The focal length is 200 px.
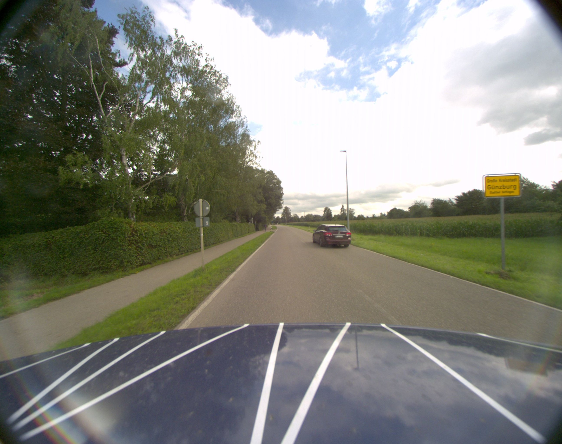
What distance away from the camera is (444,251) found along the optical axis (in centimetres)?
1081

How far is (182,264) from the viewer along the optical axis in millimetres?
11428

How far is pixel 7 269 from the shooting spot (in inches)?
381

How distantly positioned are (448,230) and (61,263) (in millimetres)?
31047

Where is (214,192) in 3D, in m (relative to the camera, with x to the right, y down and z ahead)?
(-6.42, -3.05, 18.84)

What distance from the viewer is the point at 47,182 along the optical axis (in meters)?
10.1

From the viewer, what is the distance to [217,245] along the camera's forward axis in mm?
21026

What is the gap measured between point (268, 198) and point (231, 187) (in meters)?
43.3

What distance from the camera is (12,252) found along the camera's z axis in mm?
9414

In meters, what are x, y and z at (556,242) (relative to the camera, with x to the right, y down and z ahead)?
(24.12, 1.65, 17.34)

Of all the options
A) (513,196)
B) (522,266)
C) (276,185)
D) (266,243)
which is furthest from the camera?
(276,185)

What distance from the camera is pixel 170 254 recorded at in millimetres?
12564

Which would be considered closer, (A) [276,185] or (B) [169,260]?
(B) [169,260]

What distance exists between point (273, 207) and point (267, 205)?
3012 millimetres

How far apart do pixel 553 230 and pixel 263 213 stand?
49.9m

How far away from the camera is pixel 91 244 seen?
8959 mm

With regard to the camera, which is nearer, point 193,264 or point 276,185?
point 193,264

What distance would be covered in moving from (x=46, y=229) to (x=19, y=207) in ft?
12.4

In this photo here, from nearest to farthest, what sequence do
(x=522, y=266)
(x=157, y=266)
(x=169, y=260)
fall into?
(x=522, y=266)
(x=157, y=266)
(x=169, y=260)

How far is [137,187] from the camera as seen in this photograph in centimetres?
1441

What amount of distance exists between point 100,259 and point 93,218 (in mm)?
4711

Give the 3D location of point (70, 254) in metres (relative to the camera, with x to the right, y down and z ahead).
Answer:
(-9.76, 1.39, 9.12)

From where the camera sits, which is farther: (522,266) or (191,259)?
(191,259)
